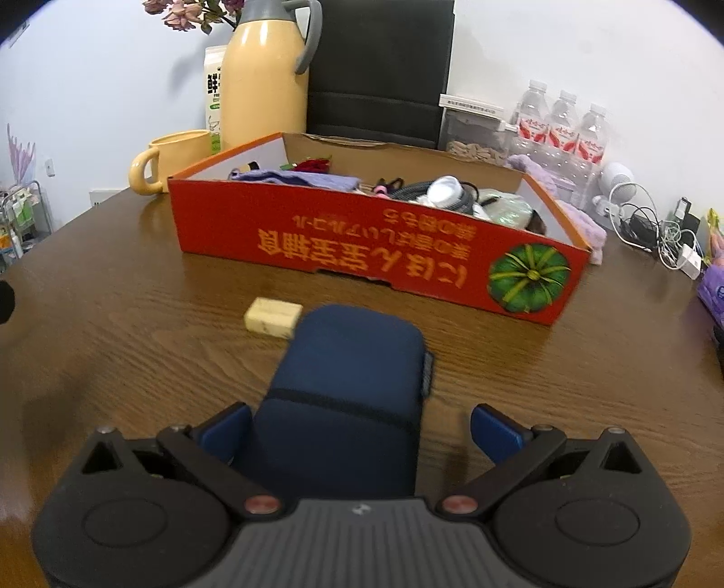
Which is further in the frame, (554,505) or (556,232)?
(556,232)

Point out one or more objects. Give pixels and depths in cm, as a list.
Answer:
- small cream block [273,317]: 19.8 cm
- red cardboard box [376,253]: 23.1 cm
- navy zip pouch [349,389]: 13.1 cm

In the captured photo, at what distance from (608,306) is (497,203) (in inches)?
6.21

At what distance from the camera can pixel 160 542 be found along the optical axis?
3.9 cm

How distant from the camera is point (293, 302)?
0.755 ft

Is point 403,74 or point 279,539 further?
point 403,74

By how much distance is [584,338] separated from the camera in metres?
0.233

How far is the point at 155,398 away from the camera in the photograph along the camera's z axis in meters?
0.157

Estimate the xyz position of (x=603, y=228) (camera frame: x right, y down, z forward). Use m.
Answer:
(0.459, -0.188, 0.501)

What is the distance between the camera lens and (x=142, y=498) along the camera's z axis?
0.160ft

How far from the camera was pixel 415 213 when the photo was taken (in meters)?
0.204

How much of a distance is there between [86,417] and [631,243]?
0.754m

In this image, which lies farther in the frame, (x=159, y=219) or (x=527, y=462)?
(x=159, y=219)

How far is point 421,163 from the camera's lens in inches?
15.16

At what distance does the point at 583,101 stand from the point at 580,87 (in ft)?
0.098

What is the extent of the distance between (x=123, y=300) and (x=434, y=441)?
243 millimetres

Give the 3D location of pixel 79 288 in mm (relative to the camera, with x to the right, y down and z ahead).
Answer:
(-256, -35, 223)

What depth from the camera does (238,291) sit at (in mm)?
235
